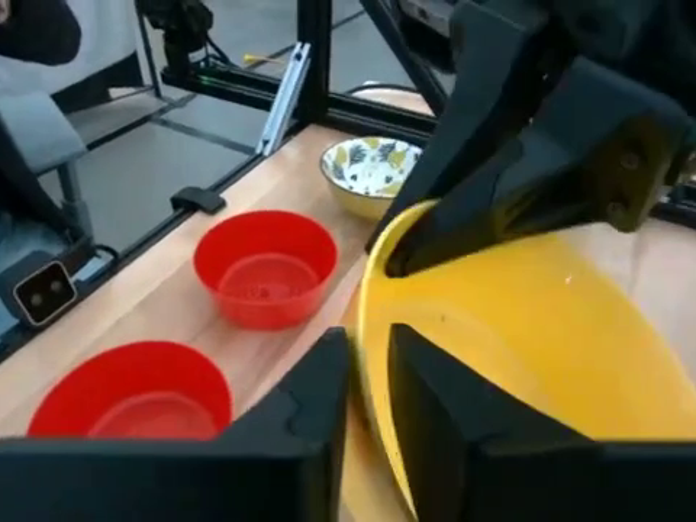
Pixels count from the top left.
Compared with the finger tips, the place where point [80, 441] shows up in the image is lower.
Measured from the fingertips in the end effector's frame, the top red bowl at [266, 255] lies 0.06 metres to the left, 0.09 metres down and 0.33 metres forward.
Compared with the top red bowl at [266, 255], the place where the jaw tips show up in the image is lower.
